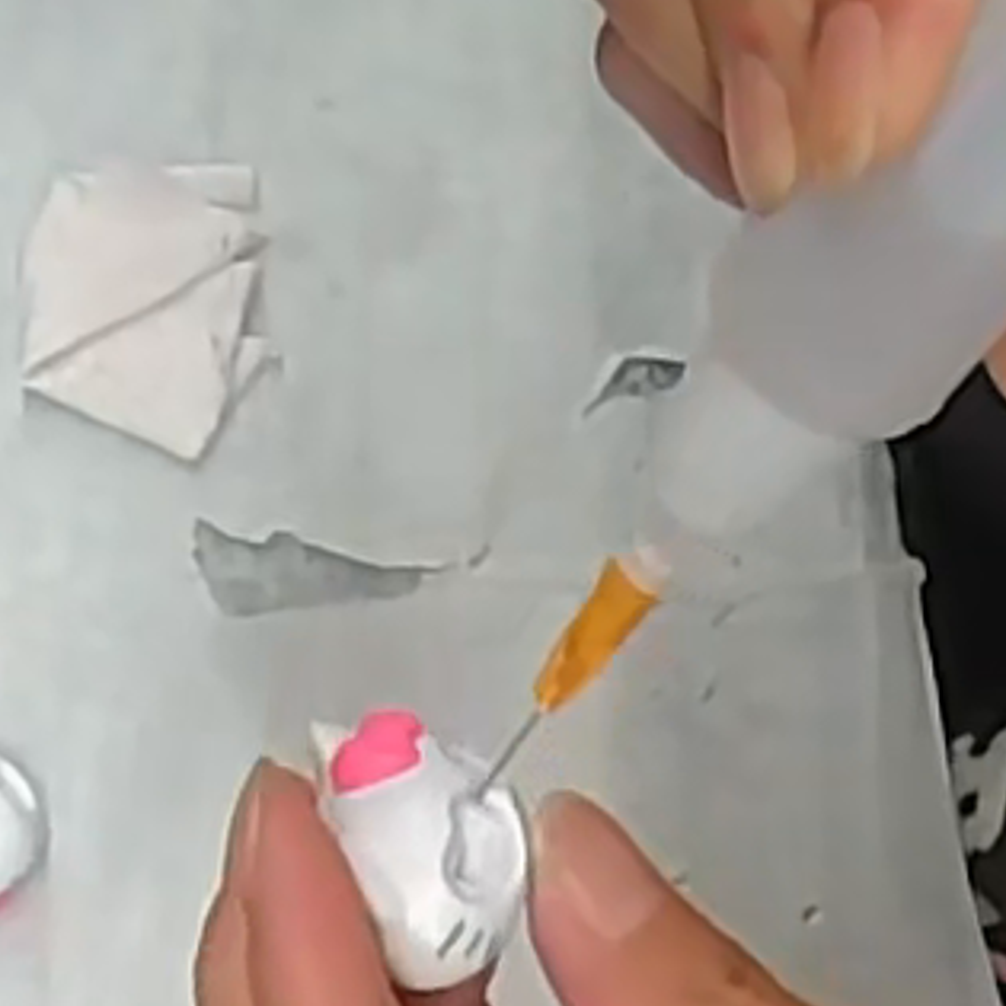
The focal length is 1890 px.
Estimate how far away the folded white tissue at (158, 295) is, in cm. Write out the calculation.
Endpoints: (182, 165), (182, 463)
Real size ≈ 5.6 cm
Apparent size = 463 − 165 = 298 px
Distance = focal length × real size / apparent size = 1890 × 5.6 / 298 = 35.5 cm
